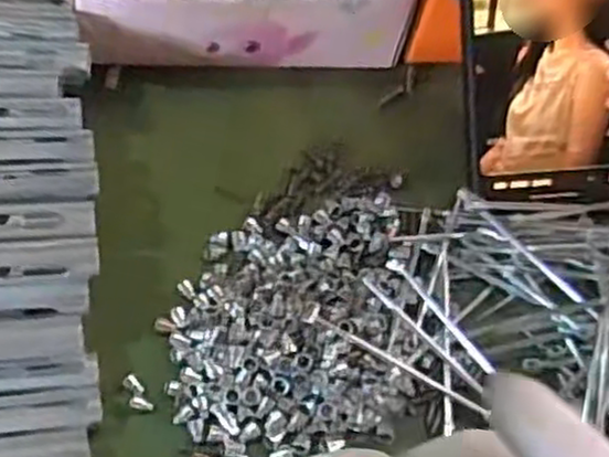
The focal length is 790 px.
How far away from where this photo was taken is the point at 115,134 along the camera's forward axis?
16.48 inches

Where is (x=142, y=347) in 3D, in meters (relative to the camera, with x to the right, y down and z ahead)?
(-0.075, 0.055, 0.355)

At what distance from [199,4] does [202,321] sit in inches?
6.47

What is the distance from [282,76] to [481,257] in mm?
152

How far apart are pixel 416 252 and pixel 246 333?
9.2 cm

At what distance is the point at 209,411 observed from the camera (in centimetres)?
33.8

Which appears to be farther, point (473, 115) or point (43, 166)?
point (473, 115)

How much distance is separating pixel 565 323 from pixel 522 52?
13.1 cm

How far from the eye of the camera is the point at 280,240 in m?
0.39

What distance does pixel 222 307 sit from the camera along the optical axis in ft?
1.19

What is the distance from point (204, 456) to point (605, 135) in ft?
0.81

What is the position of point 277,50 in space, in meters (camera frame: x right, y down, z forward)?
(-0.016, -0.094, 0.432)

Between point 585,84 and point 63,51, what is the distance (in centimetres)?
25.1

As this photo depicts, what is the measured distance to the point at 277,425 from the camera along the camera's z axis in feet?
1.11

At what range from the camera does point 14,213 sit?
33.3 cm

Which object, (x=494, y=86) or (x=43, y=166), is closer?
(x=43, y=166)

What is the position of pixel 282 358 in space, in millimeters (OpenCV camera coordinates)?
(-10, 58, 349)

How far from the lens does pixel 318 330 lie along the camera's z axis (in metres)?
0.36

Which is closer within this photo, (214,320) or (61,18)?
(214,320)

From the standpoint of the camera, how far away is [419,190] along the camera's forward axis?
41.5cm

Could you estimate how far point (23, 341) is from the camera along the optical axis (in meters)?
0.32
